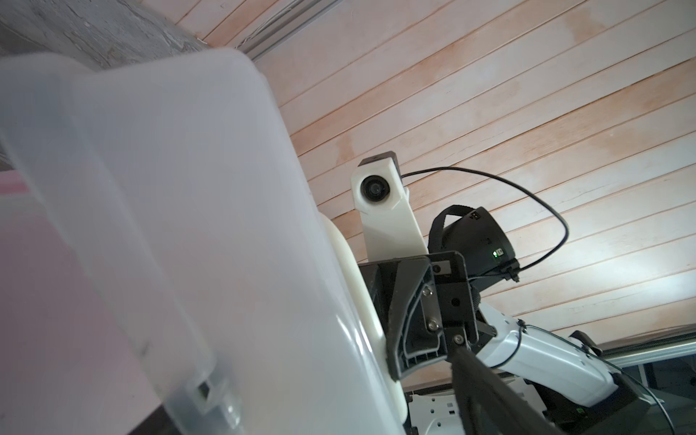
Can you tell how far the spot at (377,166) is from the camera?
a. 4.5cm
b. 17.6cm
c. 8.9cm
b. 17.6cm
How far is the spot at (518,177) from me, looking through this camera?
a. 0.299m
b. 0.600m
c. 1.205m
b. 0.600m
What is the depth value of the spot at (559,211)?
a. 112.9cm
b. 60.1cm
b. 60.1cm
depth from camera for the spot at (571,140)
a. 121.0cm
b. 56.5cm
b. 56.5cm
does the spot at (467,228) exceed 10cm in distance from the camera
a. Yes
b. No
a. Yes
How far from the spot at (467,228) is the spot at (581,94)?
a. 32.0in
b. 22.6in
b. 22.6in
